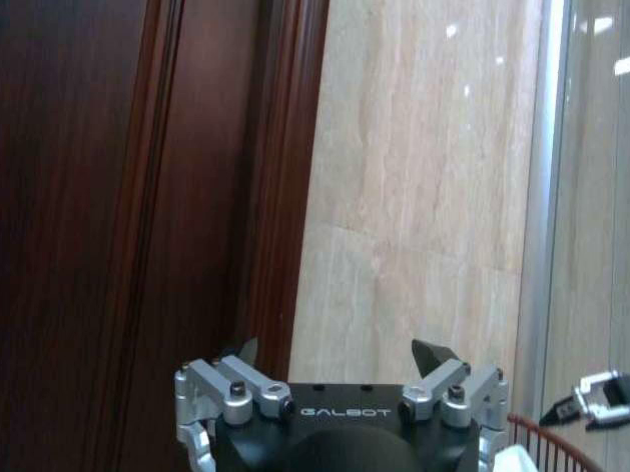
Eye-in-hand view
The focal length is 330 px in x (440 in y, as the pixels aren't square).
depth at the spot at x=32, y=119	0.41 m
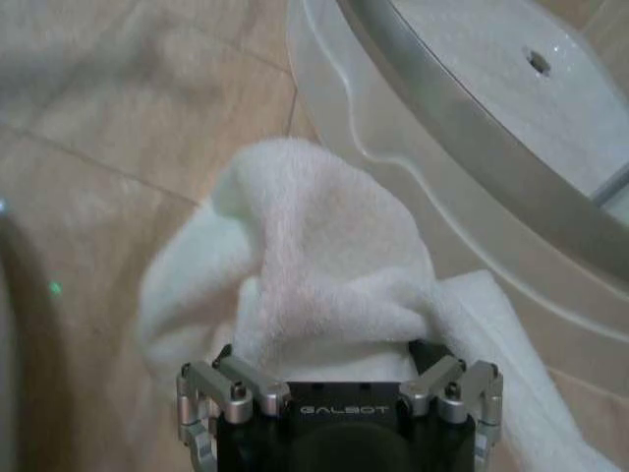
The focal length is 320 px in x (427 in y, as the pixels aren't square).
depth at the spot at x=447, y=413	0.12 m
